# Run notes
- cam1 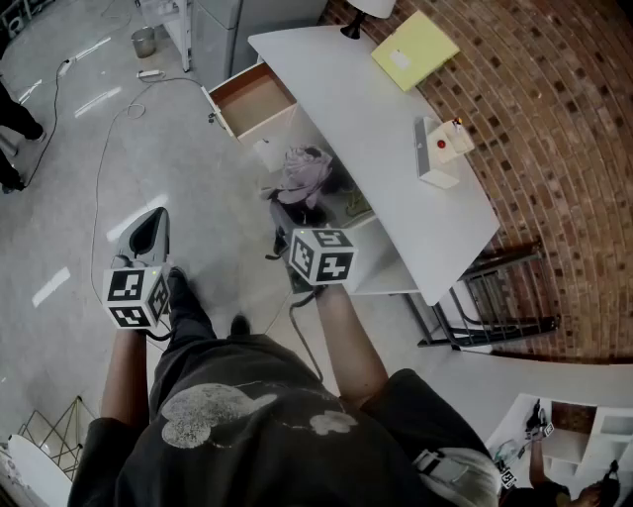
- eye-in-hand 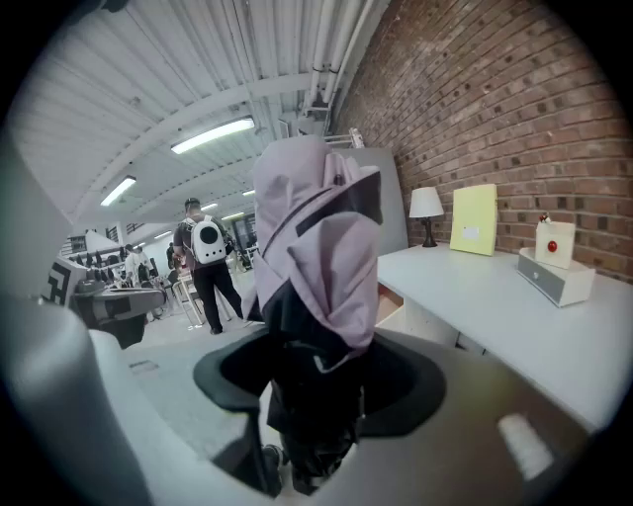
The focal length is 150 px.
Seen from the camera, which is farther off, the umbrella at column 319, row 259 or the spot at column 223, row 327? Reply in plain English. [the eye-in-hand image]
Looking at the umbrella at column 319, row 259 and the spot at column 223, row 327, the one further back is the spot at column 223, row 327.

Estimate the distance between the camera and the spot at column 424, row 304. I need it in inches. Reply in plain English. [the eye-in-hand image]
Measured from the camera, the spot at column 424, row 304 is 14.2 inches away.

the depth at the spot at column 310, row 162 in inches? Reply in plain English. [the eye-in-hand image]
The camera sees the spot at column 310, row 162 at a depth of 2.8 inches.

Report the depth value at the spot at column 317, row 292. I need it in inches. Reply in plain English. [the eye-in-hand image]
The spot at column 317, row 292 has a depth from the camera of 2.4 inches.

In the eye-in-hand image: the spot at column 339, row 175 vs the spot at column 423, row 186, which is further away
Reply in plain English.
Of the spot at column 339, row 175 and the spot at column 423, row 186, the one sitting further away is the spot at column 423, row 186.

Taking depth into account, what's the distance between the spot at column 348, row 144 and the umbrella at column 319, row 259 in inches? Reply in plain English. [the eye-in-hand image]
Measured point to point, the spot at column 348, row 144 and the umbrella at column 319, row 259 are 77.1 inches apart.

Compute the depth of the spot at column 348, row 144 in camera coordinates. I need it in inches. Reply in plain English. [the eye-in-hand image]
Measured from the camera, the spot at column 348, row 144 is 59.1 inches away.

